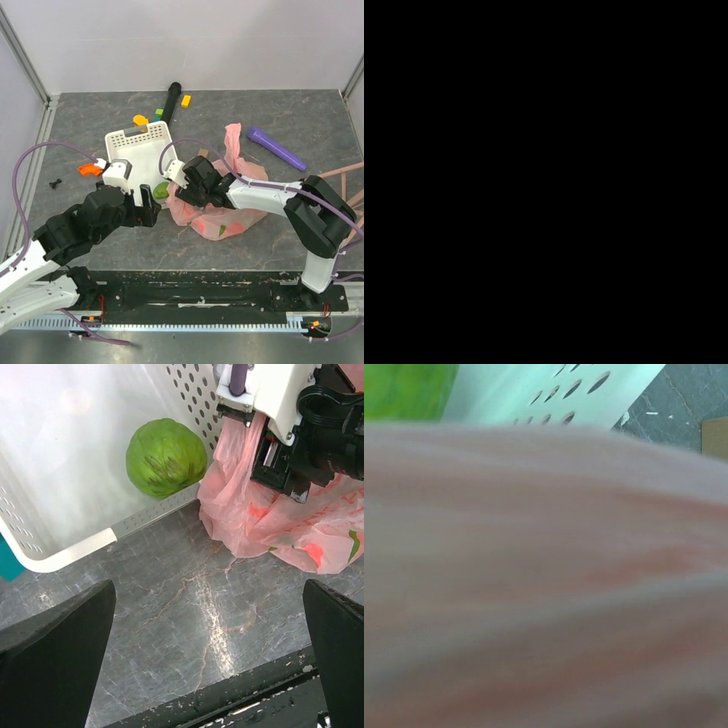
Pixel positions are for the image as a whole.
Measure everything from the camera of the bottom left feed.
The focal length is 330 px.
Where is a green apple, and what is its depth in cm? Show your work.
Location: (165, 457)
Endpoints: (127, 475), (199, 438)
Size in pixels = sqrt((199 - 127)^2 + (475 - 438)^2) = 81 px
Real size ≈ 7.1 cm
Depth = focal length * real size / size in pixels = 330 * 7.1 / 81 = 28.9 cm
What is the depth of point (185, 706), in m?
0.330
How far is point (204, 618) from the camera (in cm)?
34.2
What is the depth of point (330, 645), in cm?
11.6
